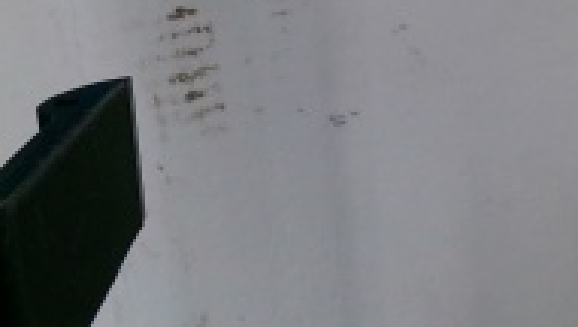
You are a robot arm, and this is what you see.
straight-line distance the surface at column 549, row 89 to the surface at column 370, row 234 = 122 mm.
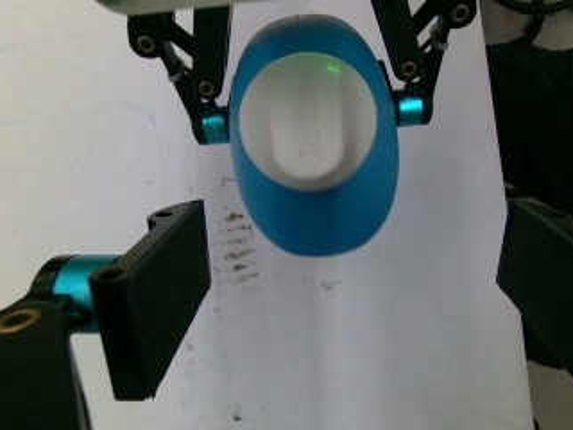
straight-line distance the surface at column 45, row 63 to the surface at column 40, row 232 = 159 mm.
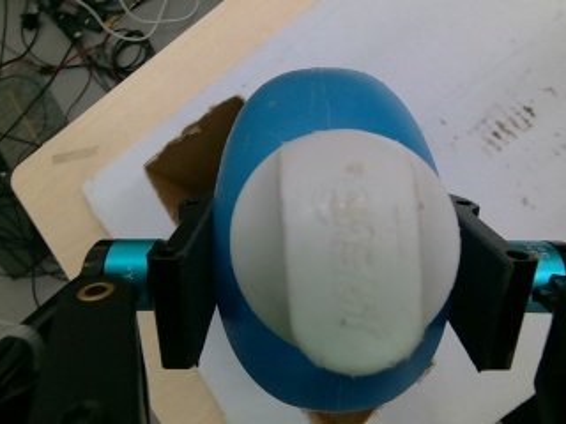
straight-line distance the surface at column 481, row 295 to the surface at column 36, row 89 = 1630 mm.
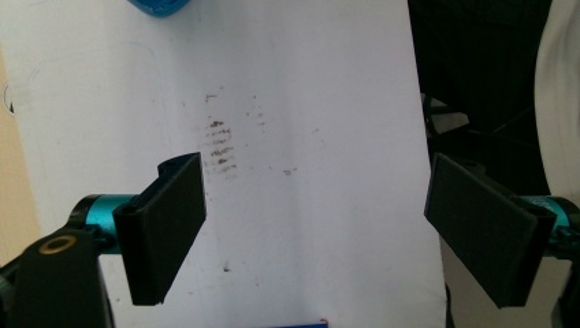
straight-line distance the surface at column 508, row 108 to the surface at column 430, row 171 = 175 mm.
